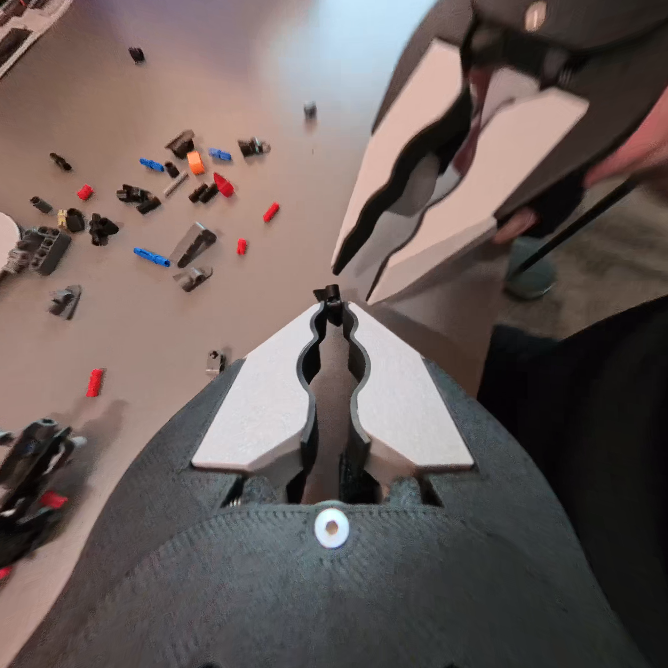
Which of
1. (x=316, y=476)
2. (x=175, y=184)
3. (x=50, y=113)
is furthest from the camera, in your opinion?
(x=50, y=113)

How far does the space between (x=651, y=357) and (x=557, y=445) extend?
5.7 cm

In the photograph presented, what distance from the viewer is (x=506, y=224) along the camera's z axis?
0.12m

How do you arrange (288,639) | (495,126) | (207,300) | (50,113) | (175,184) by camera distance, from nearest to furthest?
(288,639) < (495,126) < (207,300) < (175,184) < (50,113)

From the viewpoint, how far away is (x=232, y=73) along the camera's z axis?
0.777ft

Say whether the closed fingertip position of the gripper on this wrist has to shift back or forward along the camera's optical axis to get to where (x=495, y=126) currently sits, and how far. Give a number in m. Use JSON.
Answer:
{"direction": "back", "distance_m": 0.046}

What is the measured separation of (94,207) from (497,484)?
0.901ft

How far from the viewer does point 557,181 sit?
9.7 centimetres

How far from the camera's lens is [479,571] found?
4.4 cm

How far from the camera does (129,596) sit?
0.04 metres

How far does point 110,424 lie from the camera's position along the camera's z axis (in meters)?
0.16

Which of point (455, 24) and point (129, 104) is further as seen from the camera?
point (129, 104)

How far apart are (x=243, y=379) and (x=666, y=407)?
16.4cm

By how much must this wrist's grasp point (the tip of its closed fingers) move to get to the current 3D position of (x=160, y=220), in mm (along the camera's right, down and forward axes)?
(-121, -64, 44)

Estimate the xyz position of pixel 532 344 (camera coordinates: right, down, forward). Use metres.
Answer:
(0.217, 0.012, 0.307)

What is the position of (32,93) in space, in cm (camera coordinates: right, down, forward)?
(-24.4, -19.5, 22.7)

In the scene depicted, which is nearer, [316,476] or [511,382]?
[316,476]

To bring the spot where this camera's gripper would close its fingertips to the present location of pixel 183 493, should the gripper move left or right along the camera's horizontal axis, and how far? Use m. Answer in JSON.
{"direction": "left", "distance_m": 0.031}

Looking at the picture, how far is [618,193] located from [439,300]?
0.85 m

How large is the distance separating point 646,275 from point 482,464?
153.5 centimetres

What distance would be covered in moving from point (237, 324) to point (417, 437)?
13.8 cm

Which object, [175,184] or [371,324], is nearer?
[371,324]

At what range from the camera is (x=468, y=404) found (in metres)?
0.08

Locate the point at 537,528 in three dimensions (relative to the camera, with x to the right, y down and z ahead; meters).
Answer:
(0.038, 0.037, 0.053)

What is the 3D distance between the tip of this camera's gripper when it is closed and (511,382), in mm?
129

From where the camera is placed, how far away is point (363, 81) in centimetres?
23.6

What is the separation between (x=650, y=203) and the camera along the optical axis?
1.14 m
